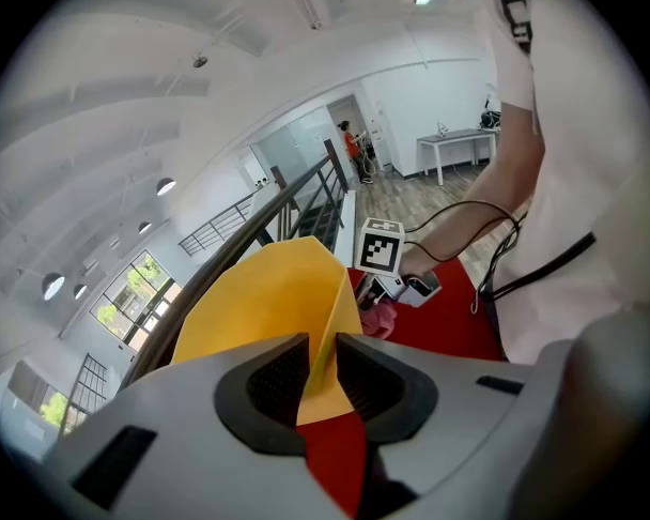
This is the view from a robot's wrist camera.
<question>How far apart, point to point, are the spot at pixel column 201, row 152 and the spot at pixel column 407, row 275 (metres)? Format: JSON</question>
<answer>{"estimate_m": 5.003}</answer>
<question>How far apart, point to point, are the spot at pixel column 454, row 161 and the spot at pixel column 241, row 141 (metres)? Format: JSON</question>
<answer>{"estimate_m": 4.677}</answer>
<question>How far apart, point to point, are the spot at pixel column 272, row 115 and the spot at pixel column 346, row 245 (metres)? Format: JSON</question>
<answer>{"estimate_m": 3.377}</answer>
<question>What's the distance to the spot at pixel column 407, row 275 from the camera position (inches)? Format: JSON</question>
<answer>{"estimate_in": 10.3}</answer>
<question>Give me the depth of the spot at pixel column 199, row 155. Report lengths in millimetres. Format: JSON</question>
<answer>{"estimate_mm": 3006}</answer>
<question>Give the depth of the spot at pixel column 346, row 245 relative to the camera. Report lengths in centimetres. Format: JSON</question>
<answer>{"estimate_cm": 186.6}</answer>
